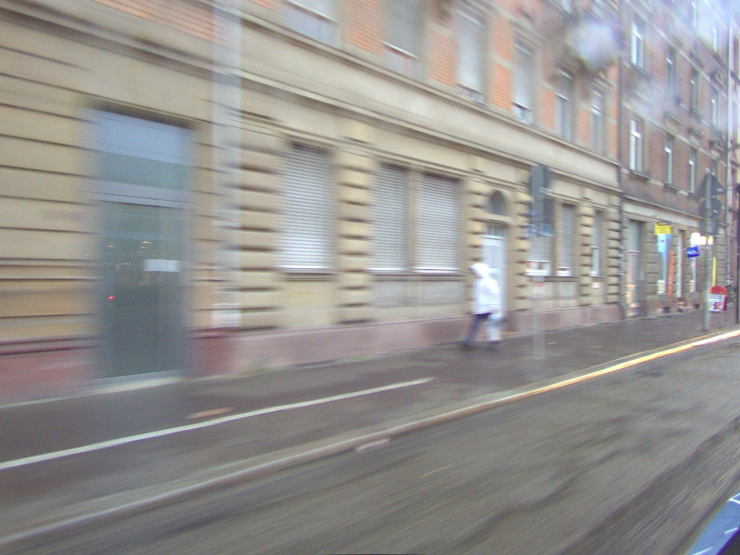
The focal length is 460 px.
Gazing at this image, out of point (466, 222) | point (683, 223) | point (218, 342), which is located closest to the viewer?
point (218, 342)

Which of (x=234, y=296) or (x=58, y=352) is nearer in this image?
(x=58, y=352)

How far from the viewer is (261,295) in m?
6.71

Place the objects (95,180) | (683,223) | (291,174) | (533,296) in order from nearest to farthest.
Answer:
1. (95,180)
2. (291,174)
3. (533,296)
4. (683,223)

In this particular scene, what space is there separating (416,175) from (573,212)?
6645 mm

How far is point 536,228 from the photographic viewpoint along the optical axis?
8.41m

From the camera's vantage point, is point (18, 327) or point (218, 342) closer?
point (18, 327)

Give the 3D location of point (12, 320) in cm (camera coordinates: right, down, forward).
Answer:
(-384, 44, 499)

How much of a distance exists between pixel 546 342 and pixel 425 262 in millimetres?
3124

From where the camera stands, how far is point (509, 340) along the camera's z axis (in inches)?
391

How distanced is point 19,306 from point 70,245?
31.3 inches

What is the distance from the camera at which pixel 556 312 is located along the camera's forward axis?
1204 cm

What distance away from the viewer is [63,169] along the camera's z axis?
5.22 m

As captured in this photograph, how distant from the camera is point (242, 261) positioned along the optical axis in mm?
6538

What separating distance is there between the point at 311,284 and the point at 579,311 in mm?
8729

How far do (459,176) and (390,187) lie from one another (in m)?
1.96

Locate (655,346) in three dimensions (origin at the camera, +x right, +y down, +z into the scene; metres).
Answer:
(5.95, 1.38, 9.50)

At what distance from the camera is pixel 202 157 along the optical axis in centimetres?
625

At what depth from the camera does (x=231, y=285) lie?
21.1 ft

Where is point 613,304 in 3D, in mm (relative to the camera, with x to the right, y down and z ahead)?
(7724, 825, 14427)

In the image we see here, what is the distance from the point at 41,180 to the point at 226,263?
7.27ft

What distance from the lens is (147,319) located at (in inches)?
238

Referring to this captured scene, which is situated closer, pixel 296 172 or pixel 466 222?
pixel 296 172
